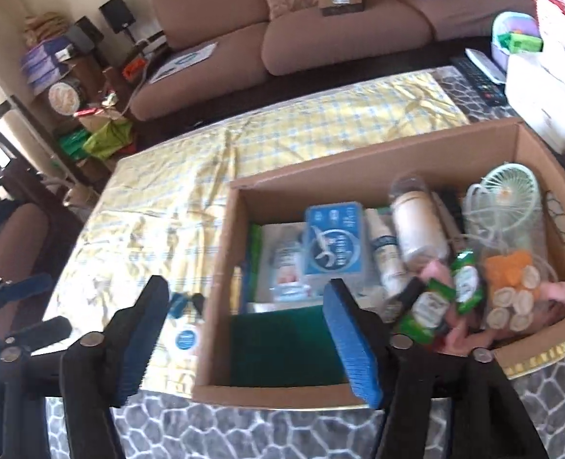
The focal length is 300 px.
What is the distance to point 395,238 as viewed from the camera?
282 mm

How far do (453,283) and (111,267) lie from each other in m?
0.485

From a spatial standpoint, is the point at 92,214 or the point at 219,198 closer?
the point at 219,198

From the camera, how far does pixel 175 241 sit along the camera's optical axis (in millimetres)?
430

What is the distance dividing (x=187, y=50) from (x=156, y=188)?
1.162 m

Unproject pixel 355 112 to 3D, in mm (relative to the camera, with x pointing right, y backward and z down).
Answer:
(133, -487, -200)

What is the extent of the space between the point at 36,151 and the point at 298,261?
1.895 meters

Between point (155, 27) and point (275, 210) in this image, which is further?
point (155, 27)

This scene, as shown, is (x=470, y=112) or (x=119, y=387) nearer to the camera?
(x=119, y=387)

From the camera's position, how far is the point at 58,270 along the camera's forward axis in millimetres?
823

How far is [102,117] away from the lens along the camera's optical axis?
119.5cm

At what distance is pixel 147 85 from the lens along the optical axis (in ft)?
3.470

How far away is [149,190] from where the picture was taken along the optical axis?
1.777 ft

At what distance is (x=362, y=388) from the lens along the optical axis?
75mm

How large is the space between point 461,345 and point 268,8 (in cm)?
154.1

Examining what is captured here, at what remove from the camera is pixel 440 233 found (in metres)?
0.254

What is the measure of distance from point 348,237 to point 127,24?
5.986 ft

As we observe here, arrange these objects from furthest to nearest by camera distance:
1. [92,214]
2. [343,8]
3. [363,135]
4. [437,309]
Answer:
[343,8] → [92,214] → [363,135] → [437,309]

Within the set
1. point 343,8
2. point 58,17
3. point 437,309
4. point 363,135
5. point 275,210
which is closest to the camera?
point 437,309

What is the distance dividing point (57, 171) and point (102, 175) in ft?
1.051

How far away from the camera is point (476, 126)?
26.1cm

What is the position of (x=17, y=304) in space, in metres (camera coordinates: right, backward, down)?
(-0.808, -0.638, 0.263)

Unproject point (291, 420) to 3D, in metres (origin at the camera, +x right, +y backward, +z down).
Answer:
(0.013, -0.239, 0.179)
